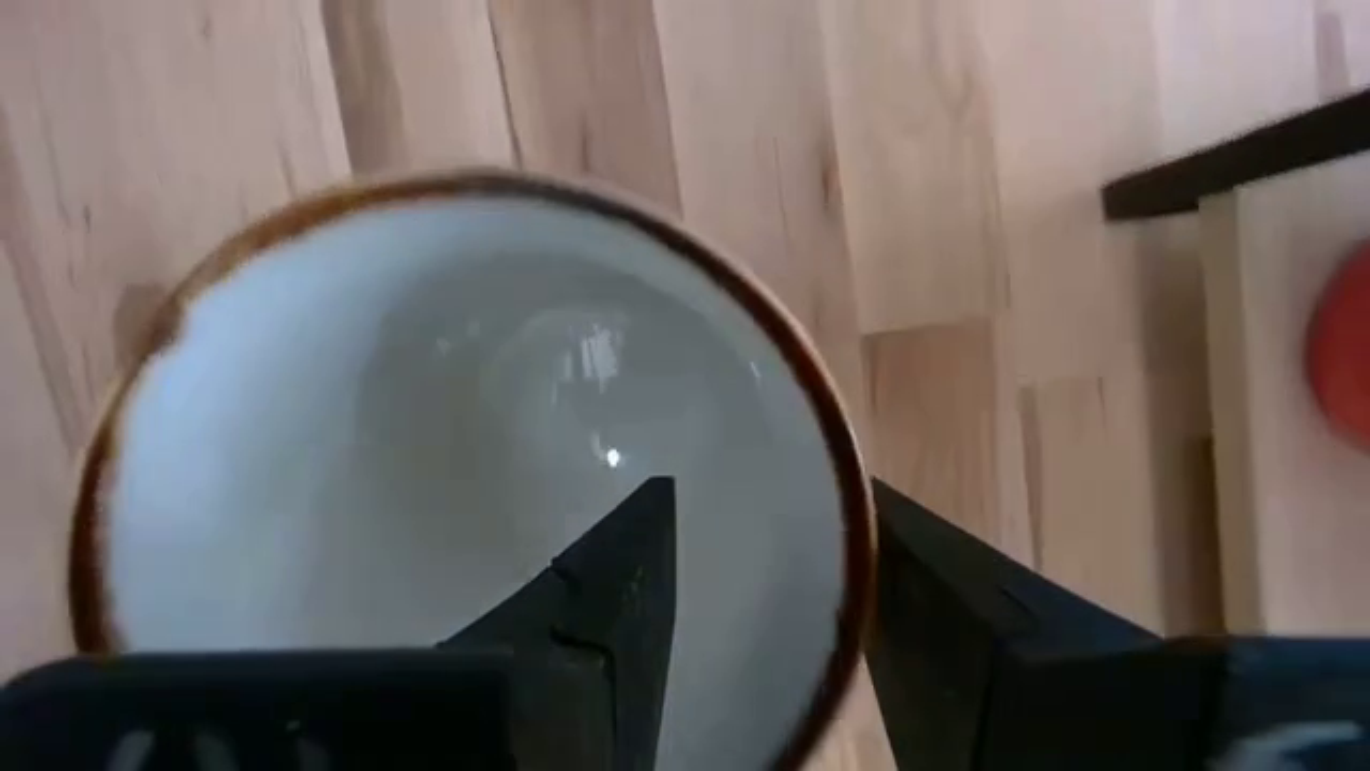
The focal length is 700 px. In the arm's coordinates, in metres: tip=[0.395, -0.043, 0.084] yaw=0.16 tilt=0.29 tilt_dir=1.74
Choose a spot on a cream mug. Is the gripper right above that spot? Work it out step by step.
Cream mug: at (302, 515)
Where the gripper would land: (736, 430)
Offset right in the image ~ -0.072 m
Offset up in the image ~ -0.002 m
Image right, in the arm's axes = (cos(yaw), sin(yaw)) = (cos(0.16), sin(0.16)) = (0.987, 0.159)
Image up, in the arm's axes = (-sin(yaw), cos(yaw)) = (-0.159, 0.987)
Move = offset right * image right + offset up * image up = -0.072 * (0.987, 0.159) + (-0.002) * (-0.159, 0.987) = (-0.071, -0.013) m
Goal = tip + move = (0.395, -0.043) + (-0.071, -0.013) = (0.324, -0.056) m
Distance to move = sqrt((-0.071)**2 + (-0.013)**2) = 0.072 m
Lined up (within 0.02 m)? 0.072 >= 0.02, so no
